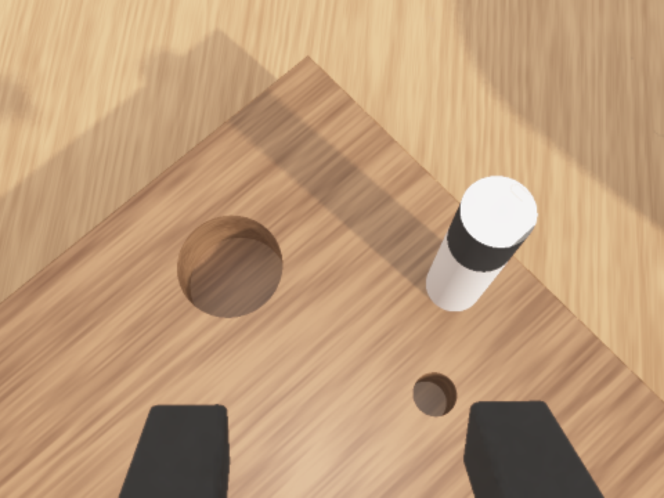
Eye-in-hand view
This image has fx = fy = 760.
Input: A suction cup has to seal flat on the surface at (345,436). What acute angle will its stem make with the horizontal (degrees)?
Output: 90 deg.
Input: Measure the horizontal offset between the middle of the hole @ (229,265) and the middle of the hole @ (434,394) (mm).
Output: 57 mm.
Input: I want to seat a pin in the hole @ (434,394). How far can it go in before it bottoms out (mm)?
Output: 17 mm.
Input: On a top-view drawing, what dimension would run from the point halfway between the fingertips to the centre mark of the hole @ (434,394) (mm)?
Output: 25 mm.
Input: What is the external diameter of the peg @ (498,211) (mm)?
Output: 13 mm.
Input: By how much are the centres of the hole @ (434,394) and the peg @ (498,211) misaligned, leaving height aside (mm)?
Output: 26 mm.
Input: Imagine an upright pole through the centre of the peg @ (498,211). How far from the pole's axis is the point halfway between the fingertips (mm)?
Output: 48 mm.
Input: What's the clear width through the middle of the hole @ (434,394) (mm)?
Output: 10 mm.
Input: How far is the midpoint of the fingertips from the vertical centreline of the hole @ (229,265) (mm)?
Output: 52 mm.
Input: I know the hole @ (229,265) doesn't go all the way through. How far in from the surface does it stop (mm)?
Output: 18 mm.
